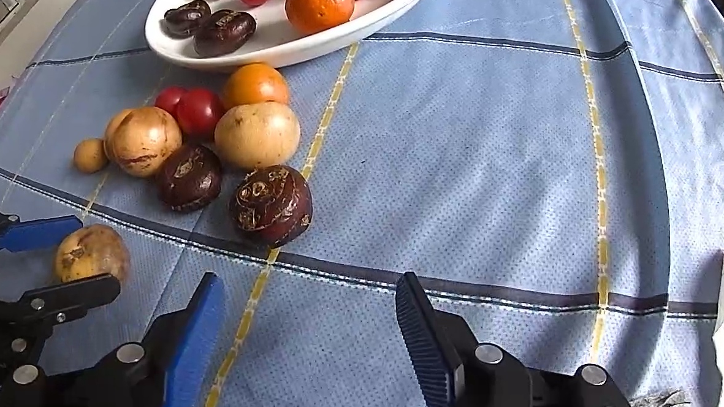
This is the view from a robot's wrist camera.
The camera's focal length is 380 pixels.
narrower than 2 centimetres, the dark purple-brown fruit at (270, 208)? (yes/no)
no

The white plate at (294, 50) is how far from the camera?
about 20.4 centimetres

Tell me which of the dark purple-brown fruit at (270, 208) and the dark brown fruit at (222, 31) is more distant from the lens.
the dark brown fruit

